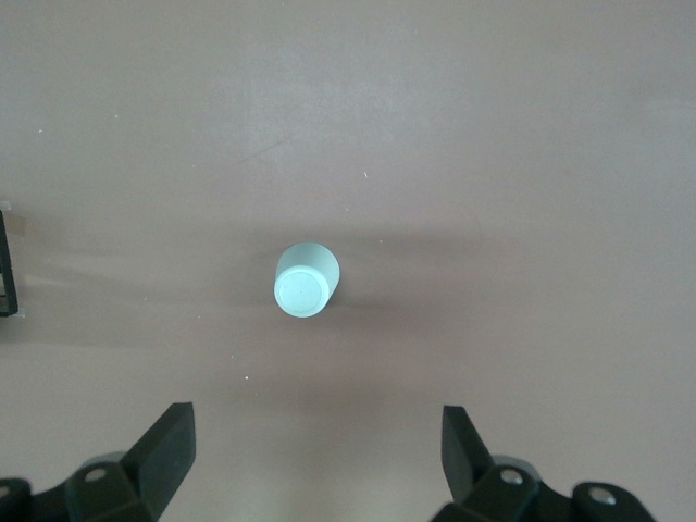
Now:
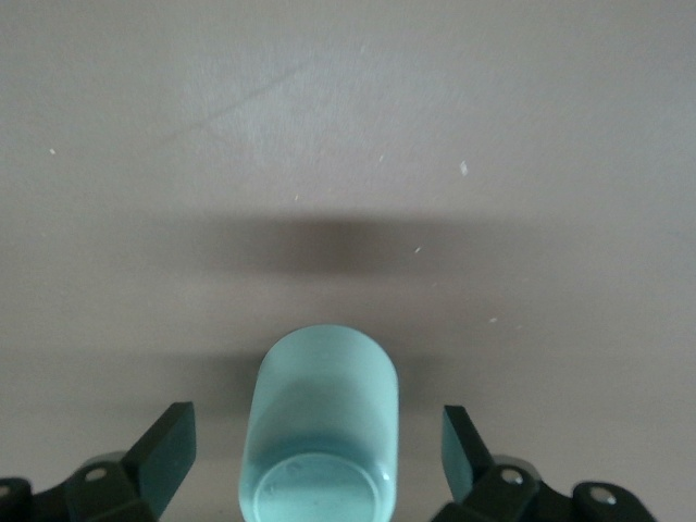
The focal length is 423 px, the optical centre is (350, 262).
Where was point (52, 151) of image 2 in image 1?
[193, 166]
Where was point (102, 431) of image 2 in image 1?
[207, 291]
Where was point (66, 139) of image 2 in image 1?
[199, 161]
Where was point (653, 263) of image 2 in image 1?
[450, 216]
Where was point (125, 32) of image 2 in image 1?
[225, 118]
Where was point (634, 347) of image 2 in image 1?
[445, 254]
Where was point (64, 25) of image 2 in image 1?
[201, 116]
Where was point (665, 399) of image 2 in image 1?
[461, 278]
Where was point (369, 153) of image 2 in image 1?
[325, 168]
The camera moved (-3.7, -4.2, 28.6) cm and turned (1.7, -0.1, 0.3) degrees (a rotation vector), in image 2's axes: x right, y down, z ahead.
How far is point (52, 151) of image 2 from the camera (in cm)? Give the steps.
Same point in image 1: (193, 166)
Lens distortion: small
Corrected for the turn = (193, 166) rotated by (-1.7, 0.1, -0.3) degrees = (194, 180)
Shift in x = 194 - 52 = 142 px
Pixels from centre = 194 - 350 = -156 px
Depth = (focal length × move right - pixels from centre × move ahead) / shift = (423 × (-3.7) - (-156) × 28.6) / 142 = (-1565.1 - (-4461.6)) / 142 = 2896.5 / 142 = 20.4 cm
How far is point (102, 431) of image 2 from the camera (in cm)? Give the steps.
Same point in image 1: (207, 291)
Lens distortion: small
Corrected for the turn = (207, 291) rotated by (-1.7, 0.1, -0.3) degrees = (208, 304)
Shift in y = 304 - 431 = -127 px
Pixels from centre = 304 - 262 = 42 px
Depth = (focal length × move down - pixels from centre × move ahead) / shift = (423 × (-4.2) - 42 × 28.6) / (-127) = (-1776.6 - 1201.2) / (-127) = -2977.8 / (-127) = 23.4 cm
